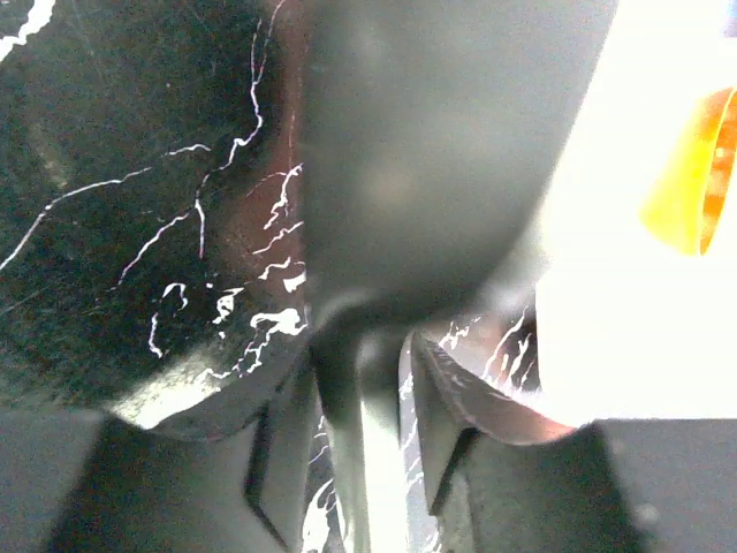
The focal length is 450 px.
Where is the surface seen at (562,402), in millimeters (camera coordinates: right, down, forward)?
(147, 93, 341)

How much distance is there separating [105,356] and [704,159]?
1.037ft

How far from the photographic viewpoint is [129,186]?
0.12 meters

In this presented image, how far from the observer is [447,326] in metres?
0.24

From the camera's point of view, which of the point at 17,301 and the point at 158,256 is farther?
the point at 158,256

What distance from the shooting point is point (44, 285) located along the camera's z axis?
0.358 feet

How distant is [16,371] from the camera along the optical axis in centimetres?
10.8

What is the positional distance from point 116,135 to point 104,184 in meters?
0.01

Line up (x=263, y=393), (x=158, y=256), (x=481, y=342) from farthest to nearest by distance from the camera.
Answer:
(x=481, y=342), (x=158, y=256), (x=263, y=393)

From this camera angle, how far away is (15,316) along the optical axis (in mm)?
106

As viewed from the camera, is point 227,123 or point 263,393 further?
point 227,123

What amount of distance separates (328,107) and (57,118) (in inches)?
3.21

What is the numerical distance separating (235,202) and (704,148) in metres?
0.27

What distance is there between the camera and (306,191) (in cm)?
16.1

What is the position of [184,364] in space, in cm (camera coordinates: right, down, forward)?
(-5.8, 2.6, 14.0)

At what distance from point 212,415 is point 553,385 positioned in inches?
11.88

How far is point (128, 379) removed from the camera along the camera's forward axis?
0.420 feet

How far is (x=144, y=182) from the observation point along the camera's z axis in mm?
121

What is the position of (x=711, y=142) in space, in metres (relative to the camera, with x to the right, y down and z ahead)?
(0.199, -0.081, 0.259)

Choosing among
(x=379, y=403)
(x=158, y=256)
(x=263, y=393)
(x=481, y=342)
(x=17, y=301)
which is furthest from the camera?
(x=481, y=342)

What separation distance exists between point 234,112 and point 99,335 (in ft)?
0.25

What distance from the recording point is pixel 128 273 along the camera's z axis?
0.12m
